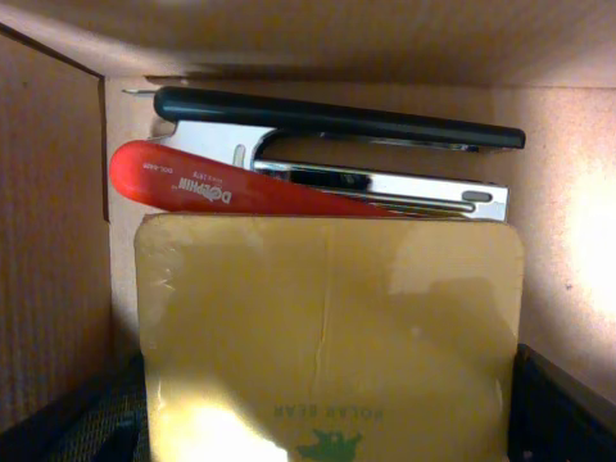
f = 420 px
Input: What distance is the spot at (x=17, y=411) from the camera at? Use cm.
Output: 9.3cm
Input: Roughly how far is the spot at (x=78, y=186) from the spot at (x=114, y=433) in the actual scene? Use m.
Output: 0.064m
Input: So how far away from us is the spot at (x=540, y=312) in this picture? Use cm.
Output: 12.3cm
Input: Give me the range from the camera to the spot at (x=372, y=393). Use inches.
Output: 3.4in
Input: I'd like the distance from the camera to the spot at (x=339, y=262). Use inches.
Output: 3.3in
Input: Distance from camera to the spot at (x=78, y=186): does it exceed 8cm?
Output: yep
